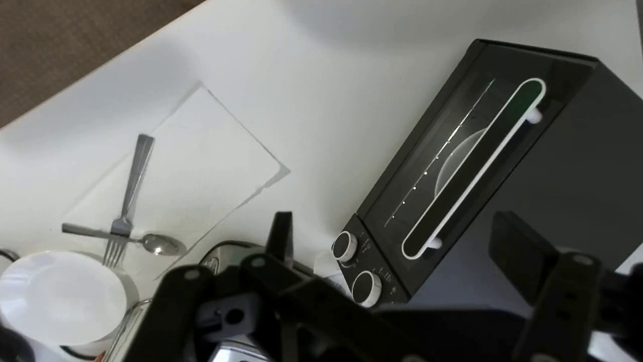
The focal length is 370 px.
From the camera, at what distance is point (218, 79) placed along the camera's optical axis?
1.575 ft

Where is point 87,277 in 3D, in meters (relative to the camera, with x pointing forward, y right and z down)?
(0.558, -0.358, 0.144)

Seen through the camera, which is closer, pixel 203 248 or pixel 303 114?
pixel 303 114

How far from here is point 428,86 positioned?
1.703 ft

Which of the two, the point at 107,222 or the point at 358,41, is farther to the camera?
the point at 107,222

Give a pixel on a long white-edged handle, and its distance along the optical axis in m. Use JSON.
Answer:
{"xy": [475, 170], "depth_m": 0.353}

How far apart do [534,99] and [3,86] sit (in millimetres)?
1473

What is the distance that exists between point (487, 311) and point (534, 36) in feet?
1.762

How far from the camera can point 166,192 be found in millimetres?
531

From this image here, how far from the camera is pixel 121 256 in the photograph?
1.845 ft

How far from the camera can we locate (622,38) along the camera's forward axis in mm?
527

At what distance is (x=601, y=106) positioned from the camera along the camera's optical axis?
341mm

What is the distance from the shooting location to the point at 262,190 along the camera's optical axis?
55.0 cm

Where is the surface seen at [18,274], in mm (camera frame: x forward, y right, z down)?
(537, -443, 133)

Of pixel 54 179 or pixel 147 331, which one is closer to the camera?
pixel 147 331

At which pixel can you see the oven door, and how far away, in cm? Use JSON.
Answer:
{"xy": [427, 175], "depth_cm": 48.2}

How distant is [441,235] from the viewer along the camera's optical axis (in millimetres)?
392

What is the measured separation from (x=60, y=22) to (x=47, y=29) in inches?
1.74

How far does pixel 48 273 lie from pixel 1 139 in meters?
0.203
